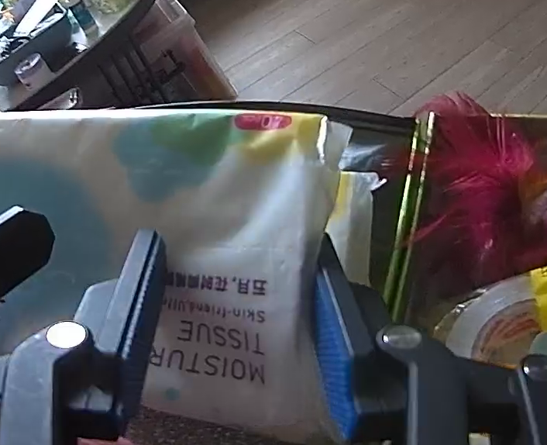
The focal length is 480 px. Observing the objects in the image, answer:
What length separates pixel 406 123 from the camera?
0.616ft

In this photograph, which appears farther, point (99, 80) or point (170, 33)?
point (170, 33)

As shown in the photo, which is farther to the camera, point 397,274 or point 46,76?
point 46,76

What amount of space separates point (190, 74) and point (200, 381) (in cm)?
95.3

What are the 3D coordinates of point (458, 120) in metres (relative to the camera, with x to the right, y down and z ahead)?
(0.074, -0.038, 0.176)

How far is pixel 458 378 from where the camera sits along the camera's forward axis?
7.1 cm

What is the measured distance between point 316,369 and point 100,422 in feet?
0.176

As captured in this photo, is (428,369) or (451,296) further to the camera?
(451,296)

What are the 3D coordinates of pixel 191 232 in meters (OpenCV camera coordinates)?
(-0.020, 0.003, 0.119)

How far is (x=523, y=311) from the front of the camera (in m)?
0.138

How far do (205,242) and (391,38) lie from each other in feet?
3.914

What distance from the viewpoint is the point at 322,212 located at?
112 mm

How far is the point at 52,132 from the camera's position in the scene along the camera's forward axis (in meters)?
0.135

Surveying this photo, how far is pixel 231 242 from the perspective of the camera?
0.377 ft

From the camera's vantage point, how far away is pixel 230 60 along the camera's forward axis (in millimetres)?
1320

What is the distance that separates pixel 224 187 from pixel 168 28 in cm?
91.6

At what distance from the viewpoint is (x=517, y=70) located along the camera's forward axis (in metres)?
0.954
